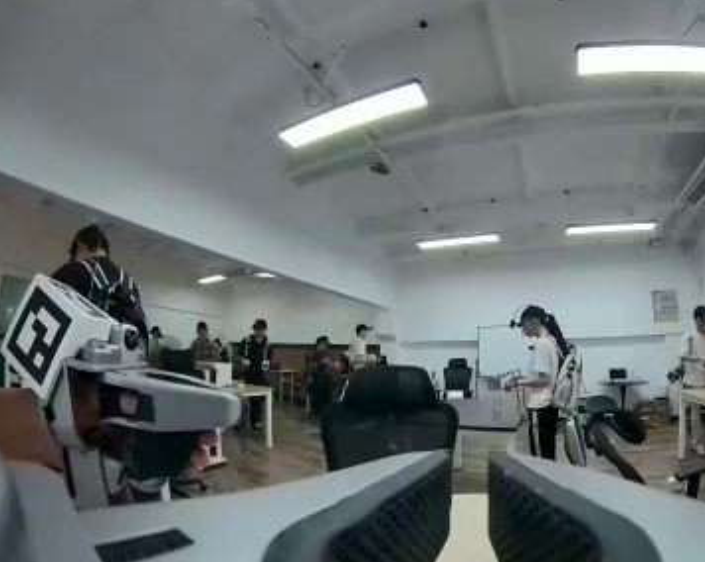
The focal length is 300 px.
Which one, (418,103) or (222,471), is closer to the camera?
(418,103)

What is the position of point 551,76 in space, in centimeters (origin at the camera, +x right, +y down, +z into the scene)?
(167.3, -201.6, 210.4)

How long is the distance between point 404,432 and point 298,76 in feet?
10.433

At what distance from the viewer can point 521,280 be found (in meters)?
4.789

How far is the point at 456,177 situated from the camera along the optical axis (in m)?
3.871

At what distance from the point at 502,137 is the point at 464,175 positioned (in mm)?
1090

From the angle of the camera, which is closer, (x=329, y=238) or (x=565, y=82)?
(x=565, y=82)

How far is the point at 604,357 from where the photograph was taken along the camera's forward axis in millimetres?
3606

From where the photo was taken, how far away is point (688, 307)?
2870 mm

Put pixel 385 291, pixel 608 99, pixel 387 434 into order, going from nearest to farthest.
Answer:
1. pixel 387 434
2. pixel 608 99
3. pixel 385 291

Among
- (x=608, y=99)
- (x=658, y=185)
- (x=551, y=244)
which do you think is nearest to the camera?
(x=608, y=99)

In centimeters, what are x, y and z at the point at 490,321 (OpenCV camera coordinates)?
(244.9, 73.2, 497.8)

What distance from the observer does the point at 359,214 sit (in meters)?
5.352

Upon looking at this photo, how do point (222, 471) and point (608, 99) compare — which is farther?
point (222, 471)

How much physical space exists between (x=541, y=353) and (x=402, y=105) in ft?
6.567

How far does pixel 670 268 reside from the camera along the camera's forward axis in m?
3.192

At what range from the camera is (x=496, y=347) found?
4795 millimetres

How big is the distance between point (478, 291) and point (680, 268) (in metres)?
3.829

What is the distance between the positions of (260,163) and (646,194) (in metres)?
5.387

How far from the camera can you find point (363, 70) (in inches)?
105.33

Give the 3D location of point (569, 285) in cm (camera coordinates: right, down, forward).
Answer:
(368.9, 3.1, 424.6)

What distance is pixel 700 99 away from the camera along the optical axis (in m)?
1.262

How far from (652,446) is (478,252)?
4380 millimetres
